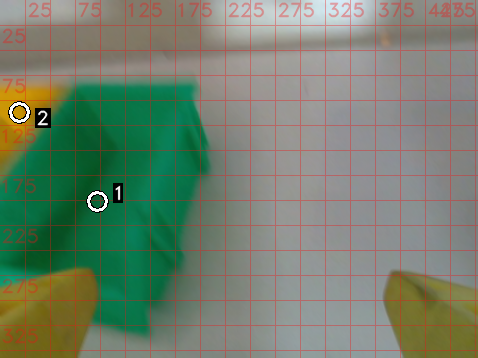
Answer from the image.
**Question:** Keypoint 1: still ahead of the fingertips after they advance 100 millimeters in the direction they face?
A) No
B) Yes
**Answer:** B

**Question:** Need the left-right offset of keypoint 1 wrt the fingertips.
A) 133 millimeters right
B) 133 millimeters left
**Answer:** B

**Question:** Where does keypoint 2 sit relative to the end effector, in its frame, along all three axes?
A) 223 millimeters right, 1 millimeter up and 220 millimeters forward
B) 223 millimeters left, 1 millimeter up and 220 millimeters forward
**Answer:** B

